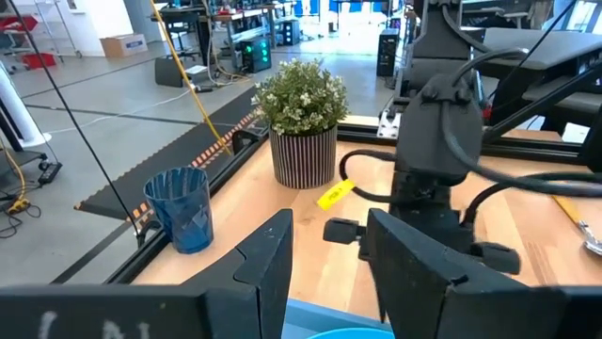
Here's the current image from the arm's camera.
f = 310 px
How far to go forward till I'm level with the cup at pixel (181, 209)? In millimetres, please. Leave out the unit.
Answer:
283
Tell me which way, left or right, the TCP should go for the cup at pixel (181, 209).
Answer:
left
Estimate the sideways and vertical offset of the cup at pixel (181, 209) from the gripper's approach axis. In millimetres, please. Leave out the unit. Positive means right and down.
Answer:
(-182, 138)
